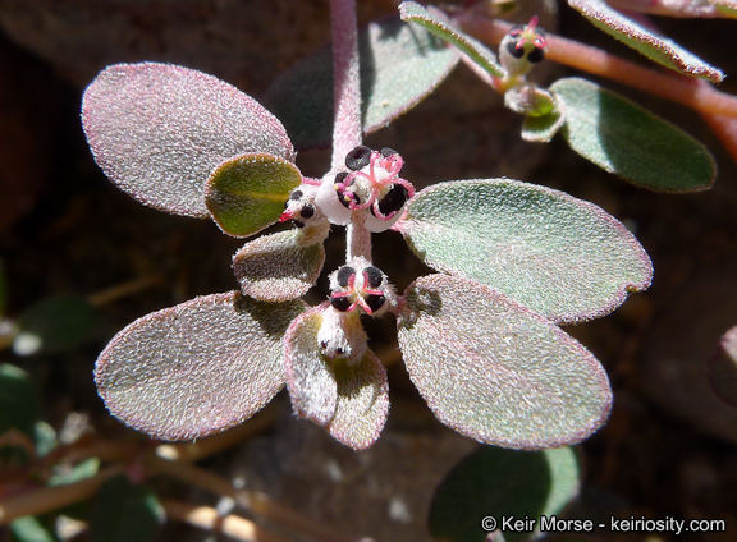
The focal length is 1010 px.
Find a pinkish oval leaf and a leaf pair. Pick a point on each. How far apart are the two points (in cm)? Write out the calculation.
Pinkish oval leaf: pixel (529, 246), depth ≈ 3.5 cm
Leaf pair: pixel (436, 344), depth ≈ 3.5 cm
Difference across the image ≈ 0.5 cm
Depth difference = 3.5 - 3.5 = 0.0 cm
Total distance = sqrt(difference across the image^2 + depth difference^2) = sqrt(0.5^2 + 0.0^2) = 0.5 cm
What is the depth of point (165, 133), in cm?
3.6
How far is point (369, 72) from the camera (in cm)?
4.3
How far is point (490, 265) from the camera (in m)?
0.036
